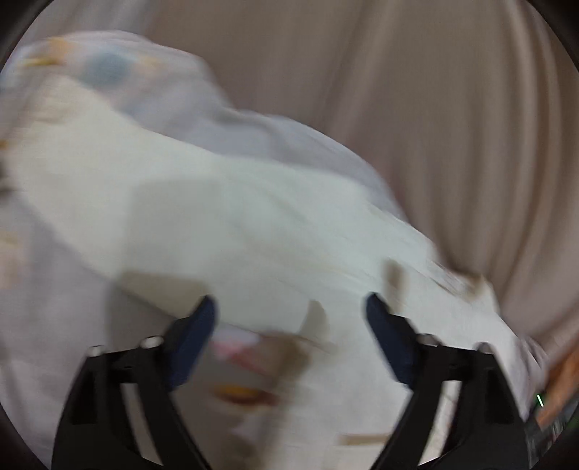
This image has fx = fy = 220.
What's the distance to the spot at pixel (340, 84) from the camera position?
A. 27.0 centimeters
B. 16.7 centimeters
A. 27.0 centimeters
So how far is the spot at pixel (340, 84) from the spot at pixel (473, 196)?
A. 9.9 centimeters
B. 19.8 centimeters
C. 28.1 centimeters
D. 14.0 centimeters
C. 28.1 centimeters
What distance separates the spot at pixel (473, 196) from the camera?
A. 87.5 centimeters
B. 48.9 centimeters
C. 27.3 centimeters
C. 27.3 centimeters
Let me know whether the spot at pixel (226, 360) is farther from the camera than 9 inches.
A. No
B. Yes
A. No
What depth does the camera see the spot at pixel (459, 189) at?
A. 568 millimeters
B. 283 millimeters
B. 283 millimeters
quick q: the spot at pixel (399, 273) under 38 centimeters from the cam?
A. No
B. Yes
B. Yes
